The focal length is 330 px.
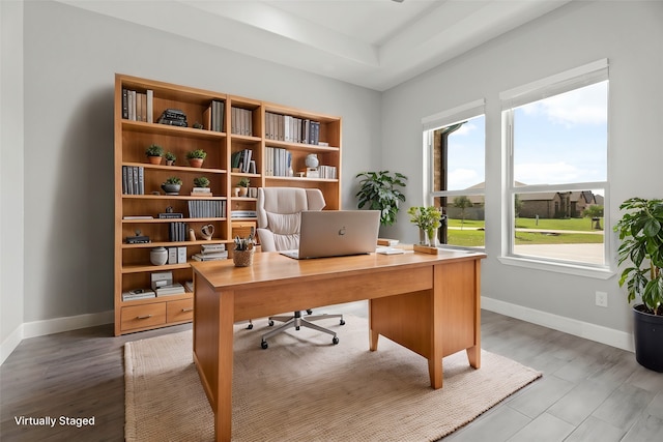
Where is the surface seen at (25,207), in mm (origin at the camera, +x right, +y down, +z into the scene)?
(-2411, -106, 2588)

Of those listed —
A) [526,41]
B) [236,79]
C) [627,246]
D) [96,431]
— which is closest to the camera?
[96,431]

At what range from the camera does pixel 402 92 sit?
436 centimetres

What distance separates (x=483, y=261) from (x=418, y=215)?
1.72 metres

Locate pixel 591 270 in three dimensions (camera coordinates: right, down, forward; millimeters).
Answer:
(2045, 392, 2590)

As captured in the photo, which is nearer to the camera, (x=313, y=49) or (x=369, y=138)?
(x=313, y=49)

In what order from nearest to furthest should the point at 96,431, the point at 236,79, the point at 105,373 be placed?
the point at 96,431
the point at 105,373
the point at 236,79

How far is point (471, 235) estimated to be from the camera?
366cm

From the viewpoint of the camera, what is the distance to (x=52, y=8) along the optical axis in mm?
2672

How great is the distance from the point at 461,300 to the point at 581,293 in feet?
4.55

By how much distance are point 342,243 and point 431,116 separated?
269 cm

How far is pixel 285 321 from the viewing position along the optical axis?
8.77 ft

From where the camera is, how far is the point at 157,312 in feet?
9.14

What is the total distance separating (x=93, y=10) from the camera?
281 cm

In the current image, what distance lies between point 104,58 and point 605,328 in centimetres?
465

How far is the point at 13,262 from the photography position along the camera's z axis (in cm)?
239

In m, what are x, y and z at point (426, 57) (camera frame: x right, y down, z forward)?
(1.04, -1.80, 3.61)

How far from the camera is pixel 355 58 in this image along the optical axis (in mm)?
3693

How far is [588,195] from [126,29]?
424 cm

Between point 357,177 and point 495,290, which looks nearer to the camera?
point 495,290

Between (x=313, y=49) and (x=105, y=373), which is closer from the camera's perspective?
(x=105, y=373)

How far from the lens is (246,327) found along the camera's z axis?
9.14 feet

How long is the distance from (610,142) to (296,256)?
2.51 m
